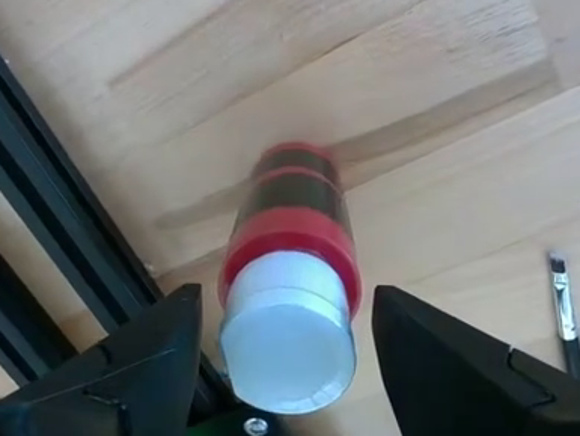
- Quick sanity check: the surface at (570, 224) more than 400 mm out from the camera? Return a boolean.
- False
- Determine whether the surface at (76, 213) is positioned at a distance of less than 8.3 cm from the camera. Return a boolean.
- False
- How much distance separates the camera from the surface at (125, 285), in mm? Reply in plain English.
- The distance from the camera to the surface at (125, 285) is 184 mm.
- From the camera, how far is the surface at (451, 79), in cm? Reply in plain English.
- The camera is separated from the surface at (451, 79) by 16.8 cm.
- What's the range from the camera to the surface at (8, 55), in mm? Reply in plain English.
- In camera coordinates, the surface at (8, 55) has a depth of 166 mm.
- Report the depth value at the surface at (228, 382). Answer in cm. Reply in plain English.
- From the lens, the surface at (228, 382) is about 21.9 cm away.
